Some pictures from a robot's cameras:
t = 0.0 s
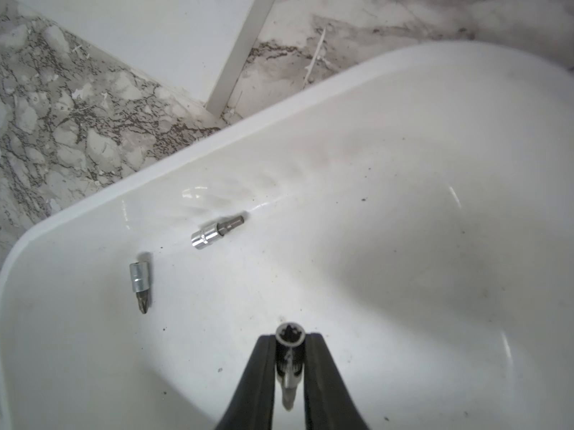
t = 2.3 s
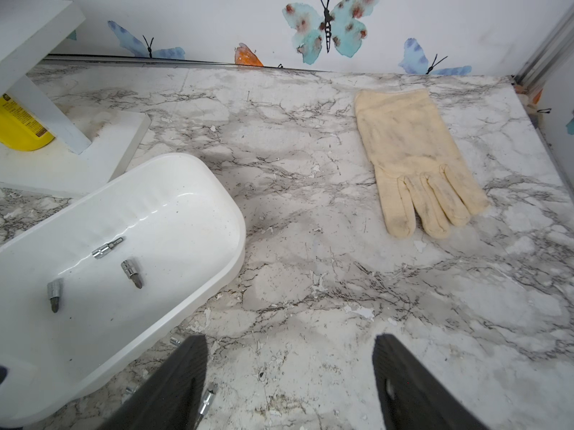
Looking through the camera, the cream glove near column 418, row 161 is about 34.1 cm away.
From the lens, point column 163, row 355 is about 24.9 cm away.
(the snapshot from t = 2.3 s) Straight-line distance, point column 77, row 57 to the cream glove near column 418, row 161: 66.8 cm.
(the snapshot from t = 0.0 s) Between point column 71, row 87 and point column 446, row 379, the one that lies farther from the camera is point column 71, row 87.
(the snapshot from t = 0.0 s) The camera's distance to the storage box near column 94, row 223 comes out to 11.3 cm.
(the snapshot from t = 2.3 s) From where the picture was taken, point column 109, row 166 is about 33.7 cm away.
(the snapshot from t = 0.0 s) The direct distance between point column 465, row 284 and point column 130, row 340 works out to 21.4 cm.
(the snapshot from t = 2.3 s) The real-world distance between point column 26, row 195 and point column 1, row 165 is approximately 5.7 cm.
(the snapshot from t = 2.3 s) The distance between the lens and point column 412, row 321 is 26.3 cm.
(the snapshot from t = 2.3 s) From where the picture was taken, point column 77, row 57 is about 48.3 cm away.
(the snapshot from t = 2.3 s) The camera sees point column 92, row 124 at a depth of 37.3 cm.
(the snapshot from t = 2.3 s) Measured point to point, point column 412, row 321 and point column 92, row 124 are 51.4 cm apart.
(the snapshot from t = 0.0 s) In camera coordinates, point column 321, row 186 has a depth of 13.6 cm.
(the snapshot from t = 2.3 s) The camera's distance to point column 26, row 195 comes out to 33.3 cm.
